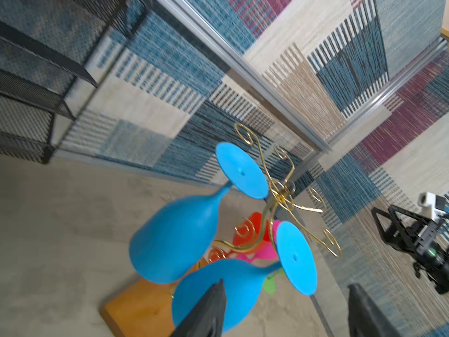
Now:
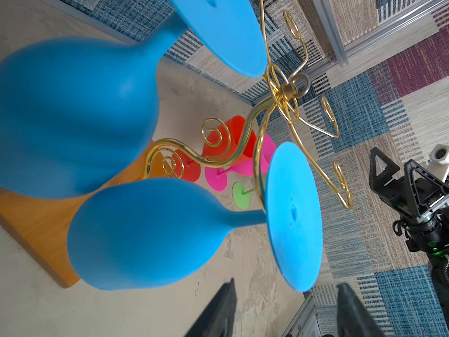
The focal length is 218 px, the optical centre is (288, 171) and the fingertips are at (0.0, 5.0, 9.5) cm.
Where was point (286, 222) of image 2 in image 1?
[291, 262]
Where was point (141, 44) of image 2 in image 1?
[213, 194]
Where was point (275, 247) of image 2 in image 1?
[290, 279]
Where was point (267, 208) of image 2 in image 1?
[279, 256]
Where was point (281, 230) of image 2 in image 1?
[289, 266]
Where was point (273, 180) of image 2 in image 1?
[280, 241]
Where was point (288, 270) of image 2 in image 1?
[298, 285]
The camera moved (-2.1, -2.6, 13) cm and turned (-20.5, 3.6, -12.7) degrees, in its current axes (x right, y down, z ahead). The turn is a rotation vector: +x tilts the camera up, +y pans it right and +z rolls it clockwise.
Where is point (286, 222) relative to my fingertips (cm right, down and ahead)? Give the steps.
Match in image 1: (291, 262)
Lens distortion: small, but non-square pixels can throw off triangulation
Estimated depth ≈ 10.3 cm
Right of the camera = (x − centre x) × depth / focal length = (286 − 288) × 10.3 / 218 = -0.1 cm
Down from the camera = (y − centre y) × depth / focal length = (222 − 171) × 10.3 / 218 = 2.4 cm
Offset = (right, down, depth) − fingertips = (-0.1, 2.4, 10.3) − (0.0, 5.0, 9.5) = (-0.1, -2.6, 0.8) cm
Between the fingers? no
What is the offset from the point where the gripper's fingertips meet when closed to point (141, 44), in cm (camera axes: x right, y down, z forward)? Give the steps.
Match in image 1: (213, 194)
Lens distortion: small
With the camera's turn undone = (213, 194) rotated by (20.5, -3.6, 12.7) degrees = (199, 95)
Shift in x = 199 − 141 = 58 px
Pixels from centre = 199 − 288 = -89 px
Depth = (focal length × move right − pixels from centre × move ahead) / shift = (218 × (-2.1) − (-89) × 13) / 58 = (-457.8 − (-1157)) / 58 = 699.2 / 58 = 12.1 cm
Right of the camera ≈ -8.1 cm
Down from the camera ≈ -6.6 cm
Offset = (right, down, depth) − fingertips = (-8.1, -6.6, 12.1) − (0.0, 5.0, 9.5) = (-8.1, -11.6, 2.6) cm
Between the fingers? no
